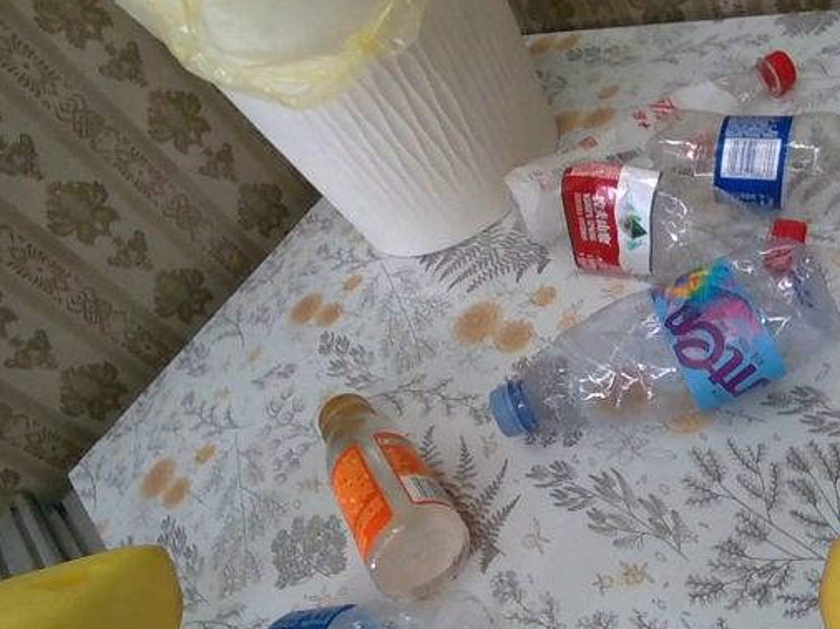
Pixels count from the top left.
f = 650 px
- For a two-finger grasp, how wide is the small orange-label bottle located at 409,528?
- 5.6 cm
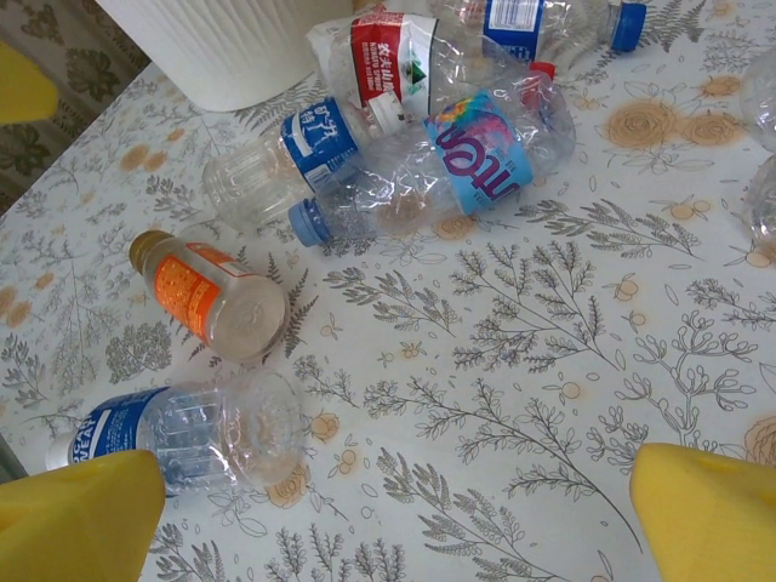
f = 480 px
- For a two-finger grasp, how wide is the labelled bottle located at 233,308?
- 5.3 cm
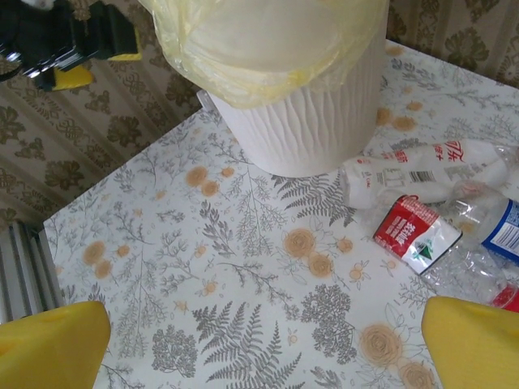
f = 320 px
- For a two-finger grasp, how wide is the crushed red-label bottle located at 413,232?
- 6.2 cm
